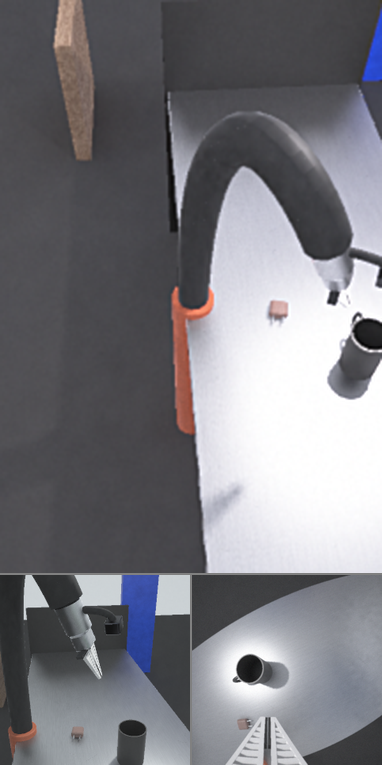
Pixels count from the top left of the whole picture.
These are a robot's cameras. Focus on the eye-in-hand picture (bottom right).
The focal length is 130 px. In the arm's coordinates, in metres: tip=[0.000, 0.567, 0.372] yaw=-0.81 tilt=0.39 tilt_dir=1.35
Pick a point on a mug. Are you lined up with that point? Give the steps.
Mug: at (252, 670)
Where the gripper would land: (289, 692)
Gap right in the picture ≈ -0.123 m
Gap up in the picture ≈ 0.072 m
Picture right, in the arm's axes = (cos(yaw), sin(yaw)) = (cos(-0.81), sin(-0.81)) = (0.689, -0.724)
Picture up, in the arm's axes = (-sin(yaw), cos(yaw)) = (0.724, 0.689)
Move = gap right × picture right + gap up × picture up = -0.123 × (0.689, -0.724) + 0.072 × (0.724, 0.689) = (-0.033, 0.139) m
Target = tip + move = (0.000, 0.567) + (-0.033, 0.139) = (-0.033, 0.706) m
Length of the move = √((-0.033)² + 0.139²) = 0.143 m
Lined up (within 0.02 m)? 0.143 ≥ 0.02, so no
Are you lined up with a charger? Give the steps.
Charger: at (243, 724)
Where the gripper would land: (289, 692)
Gap right in the picture ≈ -0.147 m
Gap up in the picture ≈ -0.113 m
Picture right, in the arm's axes = (cos(yaw), sin(yaw)) = (cos(-0.81), sin(-0.81)) = (0.689, -0.724)
Picture up, in the arm's axes = (-sin(yaw), cos(yaw)) = (0.724, 0.689)
Move = gap right × picture right + gap up × picture up = -0.147 × (0.689, -0.724) + (-0.113) × (0.724, 0.689) = (-0.183, 0.029) m
Target = tip + move = (0.000, 0.567) + (-0.183, 0.029) = (-0.183, 0.596) m
Length of the move = √((-0.183)² + 0.029²) = 0.185 m
Lined up (within 0.02 m)? 0.185 ≥ 0.02, so no
